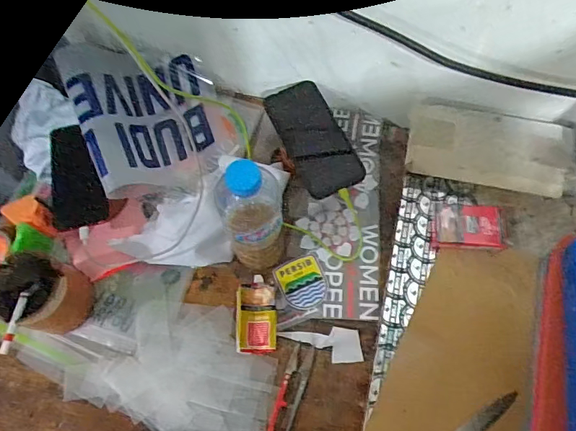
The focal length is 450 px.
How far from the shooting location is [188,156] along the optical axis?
674mm

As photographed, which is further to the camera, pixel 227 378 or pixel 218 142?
pixel 218 142

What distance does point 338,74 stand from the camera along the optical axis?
627mm

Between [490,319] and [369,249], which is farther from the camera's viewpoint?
[369,249]

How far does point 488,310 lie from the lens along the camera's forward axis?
0.530 meters

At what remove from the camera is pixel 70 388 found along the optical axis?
1.849 feet

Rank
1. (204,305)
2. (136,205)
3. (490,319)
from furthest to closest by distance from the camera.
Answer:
(136,205) → (204,305) → (490,319)

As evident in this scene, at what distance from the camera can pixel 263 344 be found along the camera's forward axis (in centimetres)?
55.7

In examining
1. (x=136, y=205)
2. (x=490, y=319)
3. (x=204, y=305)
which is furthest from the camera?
(x=136, y=205)

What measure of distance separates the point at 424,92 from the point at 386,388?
38.6cm

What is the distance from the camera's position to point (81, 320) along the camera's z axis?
587mm

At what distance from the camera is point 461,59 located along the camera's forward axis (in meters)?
0.537

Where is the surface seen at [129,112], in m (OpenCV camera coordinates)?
(-0.226, -0.146, 0.642)

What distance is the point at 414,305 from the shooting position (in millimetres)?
529

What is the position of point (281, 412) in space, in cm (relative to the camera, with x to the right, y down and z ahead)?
(-0.8, 23.2, 53.0)

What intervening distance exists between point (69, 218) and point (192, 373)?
314 millimetres

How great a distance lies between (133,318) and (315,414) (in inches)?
10.24

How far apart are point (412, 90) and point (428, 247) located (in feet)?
0.724

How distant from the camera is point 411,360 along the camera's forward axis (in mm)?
503

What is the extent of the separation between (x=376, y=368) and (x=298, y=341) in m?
0.105

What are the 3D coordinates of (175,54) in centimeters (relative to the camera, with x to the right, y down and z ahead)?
(-17.2, -24.7, 69.0)

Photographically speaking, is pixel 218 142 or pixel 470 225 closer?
pixel 470 225

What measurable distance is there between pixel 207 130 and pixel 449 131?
0.352 m
